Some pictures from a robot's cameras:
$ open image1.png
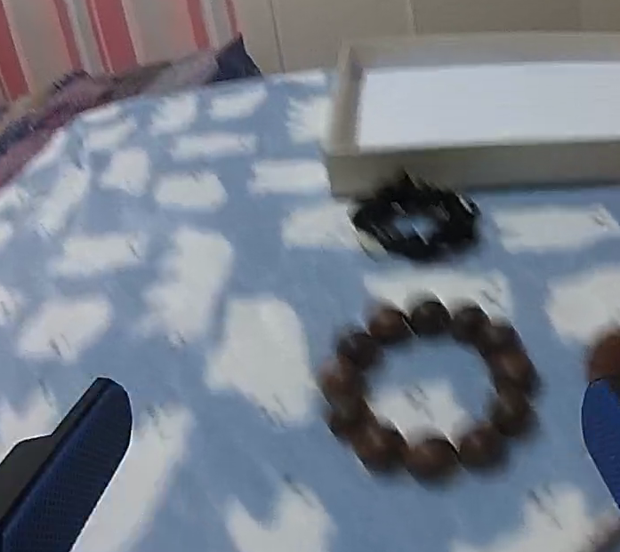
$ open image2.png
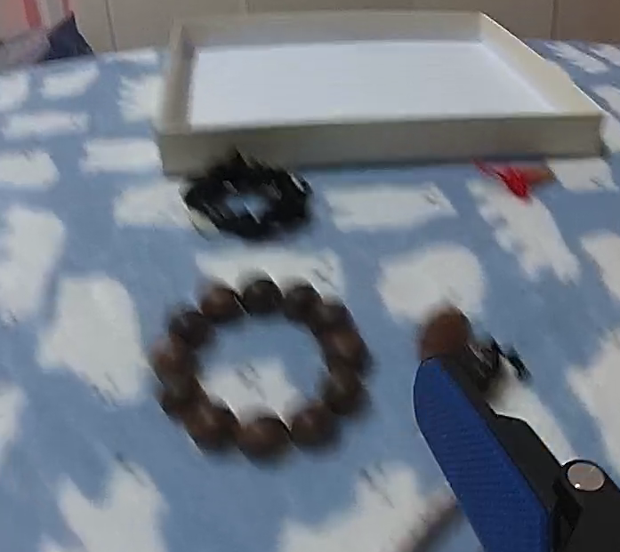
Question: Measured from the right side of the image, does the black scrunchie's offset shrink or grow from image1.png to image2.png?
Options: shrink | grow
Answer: grow

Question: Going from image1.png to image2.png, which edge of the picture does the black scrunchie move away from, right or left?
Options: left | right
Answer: right

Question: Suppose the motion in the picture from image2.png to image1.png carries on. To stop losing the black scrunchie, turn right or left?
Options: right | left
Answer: right

